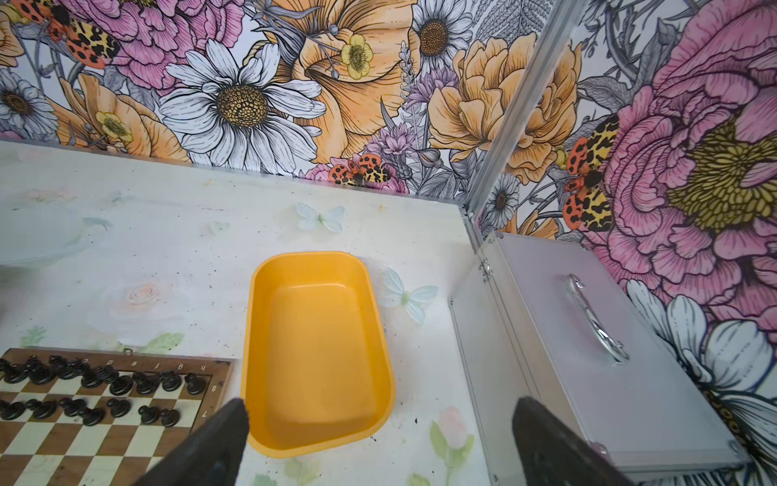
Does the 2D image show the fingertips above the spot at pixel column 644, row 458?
yes
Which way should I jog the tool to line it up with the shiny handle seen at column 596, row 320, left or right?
right
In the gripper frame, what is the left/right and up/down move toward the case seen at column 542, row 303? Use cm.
right 18.4cm, down 9.2cm
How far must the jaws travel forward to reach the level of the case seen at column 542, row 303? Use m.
0.186m
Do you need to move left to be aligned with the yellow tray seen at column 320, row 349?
yes
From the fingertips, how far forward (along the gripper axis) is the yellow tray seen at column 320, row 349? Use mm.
229mm
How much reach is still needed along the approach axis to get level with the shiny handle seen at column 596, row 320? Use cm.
15.9cm
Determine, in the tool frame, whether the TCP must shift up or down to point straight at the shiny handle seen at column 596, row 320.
down
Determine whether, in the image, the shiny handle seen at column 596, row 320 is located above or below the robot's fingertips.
above
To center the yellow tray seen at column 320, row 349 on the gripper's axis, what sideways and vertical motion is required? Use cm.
left 8.3cm, down 19.6cm
